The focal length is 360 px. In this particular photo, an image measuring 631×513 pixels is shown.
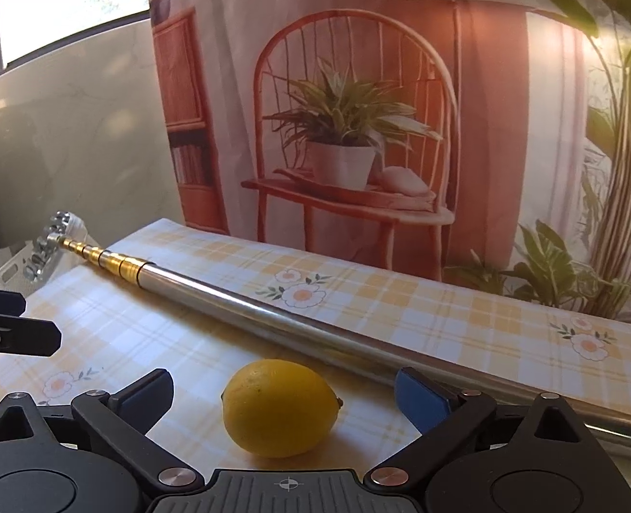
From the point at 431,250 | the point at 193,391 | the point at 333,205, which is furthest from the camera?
the point at 333,205

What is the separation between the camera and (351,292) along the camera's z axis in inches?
13.13

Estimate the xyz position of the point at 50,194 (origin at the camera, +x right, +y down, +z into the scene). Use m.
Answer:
(-0.946, -0.246, 1.035)

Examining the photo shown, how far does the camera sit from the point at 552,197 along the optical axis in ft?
1.531

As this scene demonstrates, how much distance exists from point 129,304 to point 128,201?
0.950 meters

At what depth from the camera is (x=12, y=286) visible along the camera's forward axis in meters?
0.820

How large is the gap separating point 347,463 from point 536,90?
1.724 feet

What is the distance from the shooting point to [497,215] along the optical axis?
540 mm

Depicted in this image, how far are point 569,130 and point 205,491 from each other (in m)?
0.576

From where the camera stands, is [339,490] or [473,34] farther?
[473,34]

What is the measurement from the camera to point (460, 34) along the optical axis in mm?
433

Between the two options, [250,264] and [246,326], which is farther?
[250,264]

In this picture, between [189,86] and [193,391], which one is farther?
[189,86]

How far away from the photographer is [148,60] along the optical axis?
93.9 cm

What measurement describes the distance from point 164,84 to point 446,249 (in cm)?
76.6

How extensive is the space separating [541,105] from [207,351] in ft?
1.752

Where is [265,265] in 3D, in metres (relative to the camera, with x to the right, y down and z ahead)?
(-0.054, 0.010, 0.390)

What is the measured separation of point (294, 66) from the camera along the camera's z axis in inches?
23.93

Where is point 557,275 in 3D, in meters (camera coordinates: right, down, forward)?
(0.402, 0.022, 0.501)

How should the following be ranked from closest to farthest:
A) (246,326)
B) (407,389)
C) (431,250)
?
(407,389)
(246,326)
(431,250)

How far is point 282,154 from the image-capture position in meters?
0.722

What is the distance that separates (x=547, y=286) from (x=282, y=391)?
54.2 cm

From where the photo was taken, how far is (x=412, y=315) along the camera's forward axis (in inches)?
11.76
